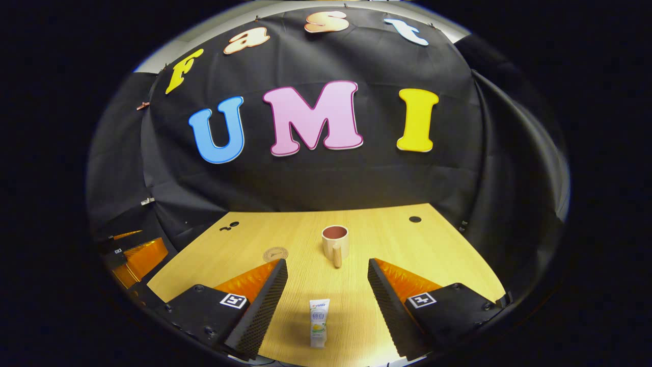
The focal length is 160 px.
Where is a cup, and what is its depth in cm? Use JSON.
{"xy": [336, 232], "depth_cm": 49.9}
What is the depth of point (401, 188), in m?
0.682
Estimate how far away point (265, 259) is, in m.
0.474
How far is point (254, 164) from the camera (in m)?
0.646
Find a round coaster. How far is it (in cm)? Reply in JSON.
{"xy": [277, 253], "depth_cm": 51.3}
